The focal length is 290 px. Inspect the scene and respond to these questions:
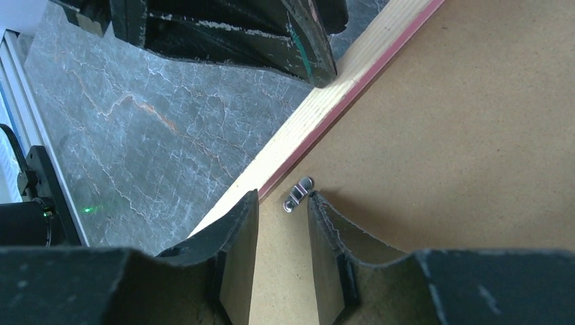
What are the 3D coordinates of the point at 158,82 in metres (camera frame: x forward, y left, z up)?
(0.239, 0.105, 0.066)

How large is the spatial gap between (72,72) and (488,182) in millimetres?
390

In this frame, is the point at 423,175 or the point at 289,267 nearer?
the point at 423,175

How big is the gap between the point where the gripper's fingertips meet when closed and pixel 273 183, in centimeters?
1.5

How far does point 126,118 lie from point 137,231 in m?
0.10

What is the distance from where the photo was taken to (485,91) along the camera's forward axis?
0.12 m

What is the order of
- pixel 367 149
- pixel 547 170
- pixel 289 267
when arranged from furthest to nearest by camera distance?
pixel 289 267 → pixel 367 149 → pixel 547 170

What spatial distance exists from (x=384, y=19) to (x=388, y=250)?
10.0 centimetres

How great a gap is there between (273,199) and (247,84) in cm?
7.8

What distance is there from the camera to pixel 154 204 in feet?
0.79

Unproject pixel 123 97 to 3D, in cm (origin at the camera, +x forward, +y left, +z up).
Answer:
(26.7, 14.9, 6.1)

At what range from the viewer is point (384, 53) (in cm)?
12.7

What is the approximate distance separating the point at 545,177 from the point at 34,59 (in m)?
0.52

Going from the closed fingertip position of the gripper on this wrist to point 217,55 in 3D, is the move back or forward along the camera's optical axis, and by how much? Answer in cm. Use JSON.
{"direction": "back", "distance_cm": 3.1}

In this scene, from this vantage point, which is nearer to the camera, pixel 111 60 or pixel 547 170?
pixel 547 170

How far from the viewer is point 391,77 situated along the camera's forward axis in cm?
13.4

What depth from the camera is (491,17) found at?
11.4 cm

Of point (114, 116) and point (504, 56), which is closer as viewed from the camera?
point (504, 56)

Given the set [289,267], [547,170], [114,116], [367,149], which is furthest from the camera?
[114,116]

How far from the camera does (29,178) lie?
334mm

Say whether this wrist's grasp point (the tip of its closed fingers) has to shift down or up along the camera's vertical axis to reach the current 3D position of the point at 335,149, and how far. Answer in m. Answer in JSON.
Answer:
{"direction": "up", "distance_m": 0.024}

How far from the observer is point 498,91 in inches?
4.45

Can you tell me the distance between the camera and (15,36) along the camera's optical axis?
1.394 ft

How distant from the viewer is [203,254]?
0.07 m

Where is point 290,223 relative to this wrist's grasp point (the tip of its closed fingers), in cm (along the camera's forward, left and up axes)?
(1.1, -0.4, -1.6)

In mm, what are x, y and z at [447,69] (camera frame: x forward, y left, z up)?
(122, -68, 40)

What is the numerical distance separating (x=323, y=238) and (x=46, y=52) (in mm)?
431
